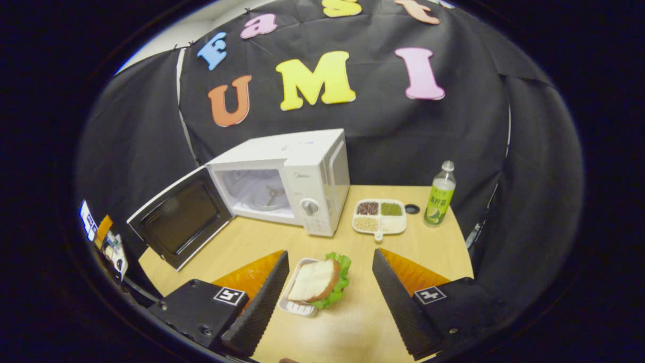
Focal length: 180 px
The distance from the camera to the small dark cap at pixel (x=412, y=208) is 20 in.
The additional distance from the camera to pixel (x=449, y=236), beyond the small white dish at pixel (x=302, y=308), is 5 in.
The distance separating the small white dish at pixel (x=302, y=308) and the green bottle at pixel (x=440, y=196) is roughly 17 in.
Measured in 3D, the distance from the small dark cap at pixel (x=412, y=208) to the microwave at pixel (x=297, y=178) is 16 in.
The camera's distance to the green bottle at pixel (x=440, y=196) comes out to 14 in.
